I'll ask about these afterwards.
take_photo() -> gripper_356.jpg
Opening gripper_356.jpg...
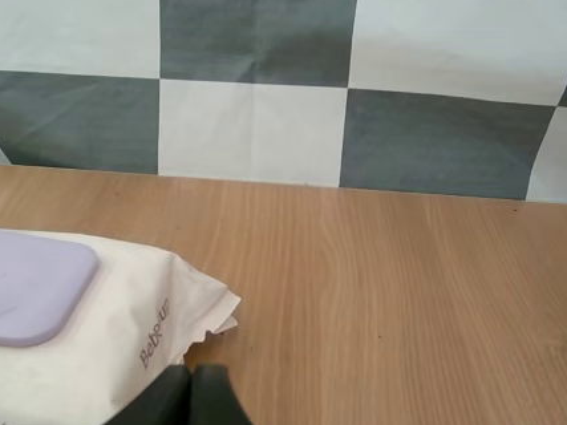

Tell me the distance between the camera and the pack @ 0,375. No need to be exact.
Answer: ~17 centimeters
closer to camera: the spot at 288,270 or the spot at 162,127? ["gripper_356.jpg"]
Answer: the spot at 288,270
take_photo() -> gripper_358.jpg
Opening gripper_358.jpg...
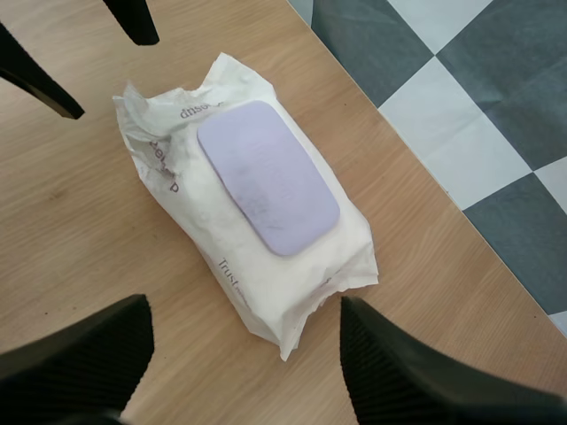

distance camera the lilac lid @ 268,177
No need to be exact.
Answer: ~24 centimeters
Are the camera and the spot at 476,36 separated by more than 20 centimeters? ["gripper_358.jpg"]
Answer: yes
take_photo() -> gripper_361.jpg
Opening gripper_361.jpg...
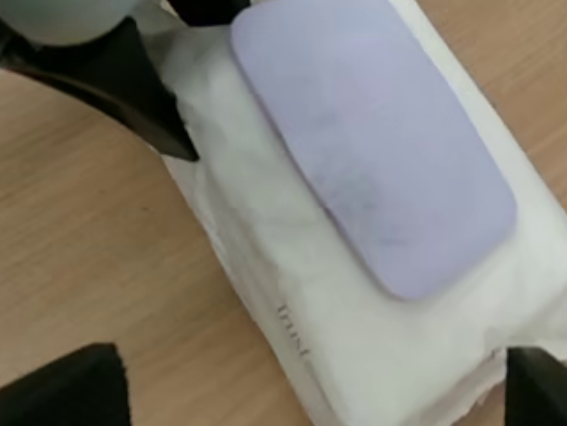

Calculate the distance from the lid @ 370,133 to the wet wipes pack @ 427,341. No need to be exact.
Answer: ~7 centimeters
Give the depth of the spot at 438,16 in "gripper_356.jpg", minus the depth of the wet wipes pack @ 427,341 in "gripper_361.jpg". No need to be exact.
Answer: 17 centimeters
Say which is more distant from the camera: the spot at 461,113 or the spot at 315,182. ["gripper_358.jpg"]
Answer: the spot at 461,113
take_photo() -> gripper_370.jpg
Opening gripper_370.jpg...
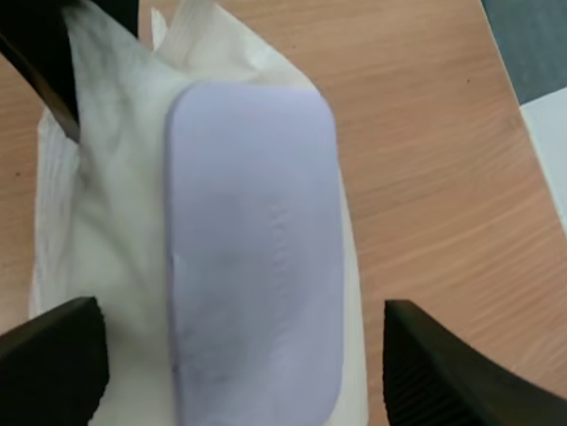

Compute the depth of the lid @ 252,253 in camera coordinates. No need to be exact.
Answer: ~14 centimeters
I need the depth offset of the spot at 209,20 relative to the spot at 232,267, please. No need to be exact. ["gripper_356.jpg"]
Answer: ~7 centimeters
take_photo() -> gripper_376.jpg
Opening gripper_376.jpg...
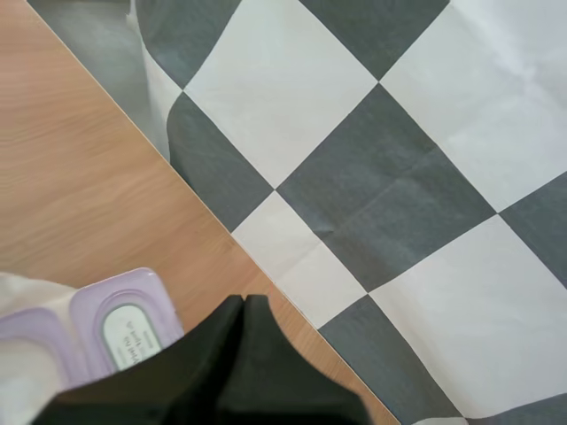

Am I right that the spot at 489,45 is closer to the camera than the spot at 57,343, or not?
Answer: no
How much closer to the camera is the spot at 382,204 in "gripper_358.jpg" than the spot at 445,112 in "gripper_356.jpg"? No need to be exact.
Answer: 6 centimeters
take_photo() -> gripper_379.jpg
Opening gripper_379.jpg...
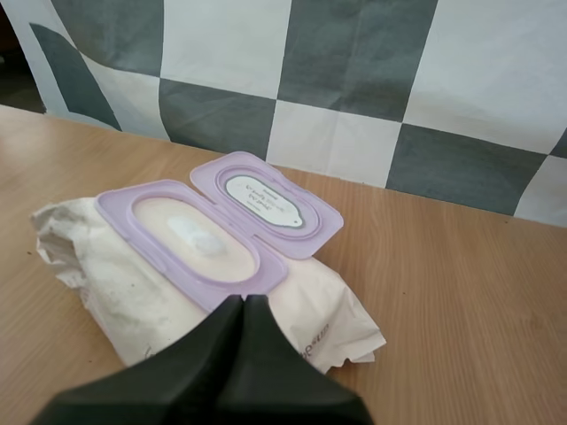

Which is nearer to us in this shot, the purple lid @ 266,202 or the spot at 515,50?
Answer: the purple lid @ 266,202
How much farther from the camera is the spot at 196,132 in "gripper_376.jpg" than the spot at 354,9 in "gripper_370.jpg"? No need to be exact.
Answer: 11 centimeters
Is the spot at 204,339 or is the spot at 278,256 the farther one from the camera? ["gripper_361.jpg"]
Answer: the spot at 204,339
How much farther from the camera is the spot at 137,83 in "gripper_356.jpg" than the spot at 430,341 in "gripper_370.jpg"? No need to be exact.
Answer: 33 centimeters
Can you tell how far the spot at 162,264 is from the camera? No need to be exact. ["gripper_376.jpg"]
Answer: ~35 centimeters
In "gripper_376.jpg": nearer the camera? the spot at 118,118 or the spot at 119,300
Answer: the spot at 119,300
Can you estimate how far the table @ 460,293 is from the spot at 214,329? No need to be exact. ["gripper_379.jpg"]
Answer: ~27 centimeters
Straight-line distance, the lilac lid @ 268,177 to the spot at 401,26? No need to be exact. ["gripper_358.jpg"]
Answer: ~25 centimeters
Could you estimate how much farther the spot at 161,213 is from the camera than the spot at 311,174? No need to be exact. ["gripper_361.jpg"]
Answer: ~7 centimeters
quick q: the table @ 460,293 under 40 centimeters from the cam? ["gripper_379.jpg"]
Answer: yes
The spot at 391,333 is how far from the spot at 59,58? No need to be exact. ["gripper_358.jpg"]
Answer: ~35 centimeters
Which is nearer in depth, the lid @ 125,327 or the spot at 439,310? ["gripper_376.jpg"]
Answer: the lid @ 125,327
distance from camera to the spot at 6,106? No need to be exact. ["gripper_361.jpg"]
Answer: ~29 centimeters
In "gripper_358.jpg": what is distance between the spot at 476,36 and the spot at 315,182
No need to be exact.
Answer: ~23 centimeters
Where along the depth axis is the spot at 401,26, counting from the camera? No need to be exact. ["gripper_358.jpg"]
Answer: ~35 centimeters
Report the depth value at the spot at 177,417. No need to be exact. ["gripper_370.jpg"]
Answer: ~13 centimeters
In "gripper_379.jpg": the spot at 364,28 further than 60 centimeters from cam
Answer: no
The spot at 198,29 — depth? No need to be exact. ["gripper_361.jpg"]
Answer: ~23 centimeters
